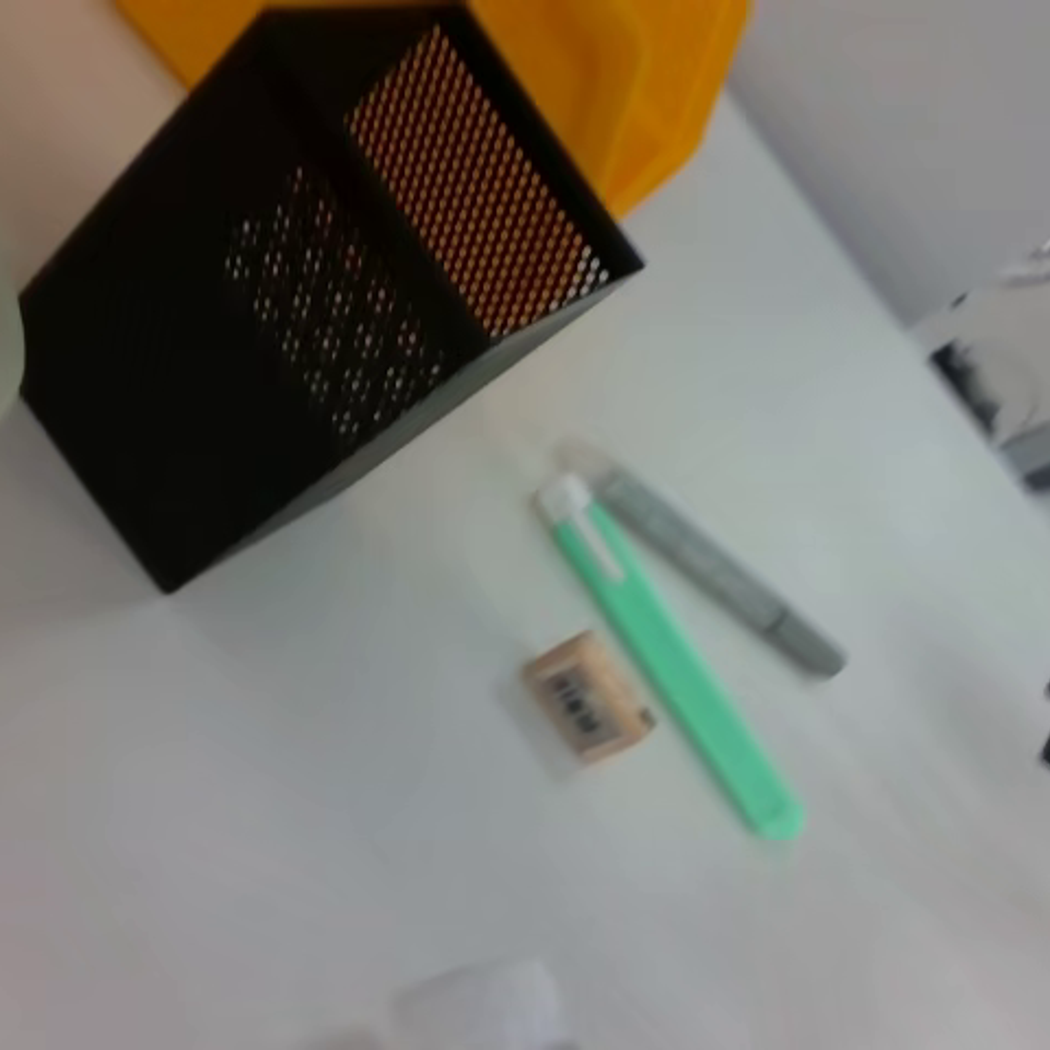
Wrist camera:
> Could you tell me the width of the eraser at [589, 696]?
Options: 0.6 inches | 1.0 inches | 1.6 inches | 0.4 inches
1.0 inches
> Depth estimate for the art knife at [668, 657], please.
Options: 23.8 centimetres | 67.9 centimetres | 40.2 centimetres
40.2 centimetres
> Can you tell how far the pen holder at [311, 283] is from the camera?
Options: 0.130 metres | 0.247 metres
0.247 metres
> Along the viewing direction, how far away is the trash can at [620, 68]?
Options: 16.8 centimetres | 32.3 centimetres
32.3 centimetres
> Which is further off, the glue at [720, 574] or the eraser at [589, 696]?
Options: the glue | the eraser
the glue
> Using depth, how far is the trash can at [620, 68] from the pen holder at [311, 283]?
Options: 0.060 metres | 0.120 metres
0.120 metres
